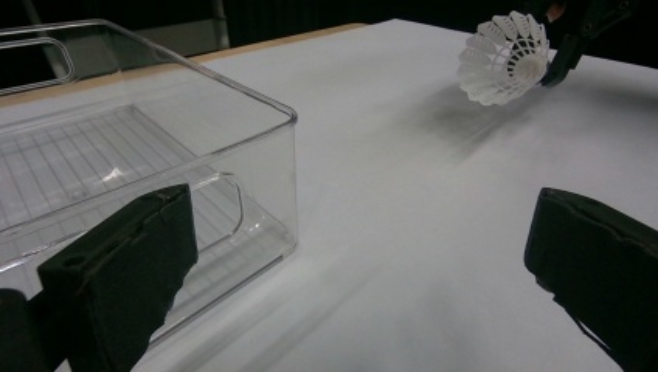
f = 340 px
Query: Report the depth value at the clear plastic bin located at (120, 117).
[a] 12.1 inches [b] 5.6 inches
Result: a
